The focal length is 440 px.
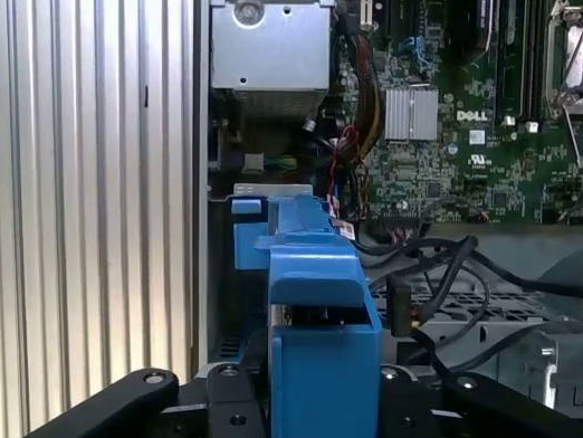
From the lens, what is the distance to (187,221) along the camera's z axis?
1.326 ft

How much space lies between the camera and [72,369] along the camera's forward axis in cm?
39.7

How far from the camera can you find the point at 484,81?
390 mm

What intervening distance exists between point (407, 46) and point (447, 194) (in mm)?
132

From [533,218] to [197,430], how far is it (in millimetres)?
390

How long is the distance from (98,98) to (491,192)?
0.364m

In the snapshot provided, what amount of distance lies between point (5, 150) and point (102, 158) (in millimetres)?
89

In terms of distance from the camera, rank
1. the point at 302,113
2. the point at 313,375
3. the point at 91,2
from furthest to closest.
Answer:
the point at 91,2, the point at 302,113, the point at 313,375

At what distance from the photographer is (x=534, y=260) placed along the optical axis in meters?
0.418

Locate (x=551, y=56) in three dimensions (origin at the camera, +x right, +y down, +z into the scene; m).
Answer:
(0.224, -0.141, 0.389)

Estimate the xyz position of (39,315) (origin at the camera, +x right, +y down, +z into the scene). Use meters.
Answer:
(-0.232, 0.089, 0.394)

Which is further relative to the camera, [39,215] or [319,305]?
[39,215]

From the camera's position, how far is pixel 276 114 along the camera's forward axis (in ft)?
1.033

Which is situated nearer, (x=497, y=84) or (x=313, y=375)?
(x=313, y=375)

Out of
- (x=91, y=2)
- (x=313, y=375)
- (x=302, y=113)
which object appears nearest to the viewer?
(x=313, y=375)

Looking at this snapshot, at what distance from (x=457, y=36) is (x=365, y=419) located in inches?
13.21

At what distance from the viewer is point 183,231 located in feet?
1.325

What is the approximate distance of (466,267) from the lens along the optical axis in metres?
0.410

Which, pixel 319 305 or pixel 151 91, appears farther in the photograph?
pixel 151 91

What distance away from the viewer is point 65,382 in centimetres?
39.7

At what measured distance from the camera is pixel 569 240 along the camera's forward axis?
16.48 inches

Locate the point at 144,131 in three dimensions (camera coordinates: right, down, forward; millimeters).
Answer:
(-135, -81, 397)

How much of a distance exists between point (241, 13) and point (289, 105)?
0.066 m
